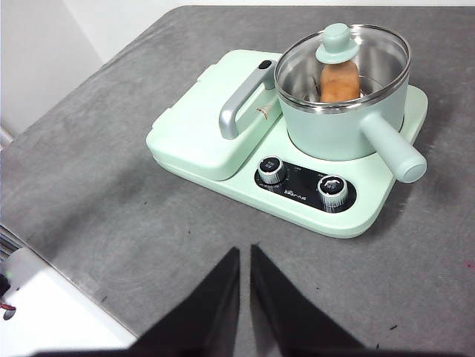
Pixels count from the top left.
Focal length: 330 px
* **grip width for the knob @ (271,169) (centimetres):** 3.3
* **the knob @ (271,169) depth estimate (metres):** 0.420
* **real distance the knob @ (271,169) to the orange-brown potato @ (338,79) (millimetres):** 132
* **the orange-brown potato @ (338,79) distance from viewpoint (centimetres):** 39.4
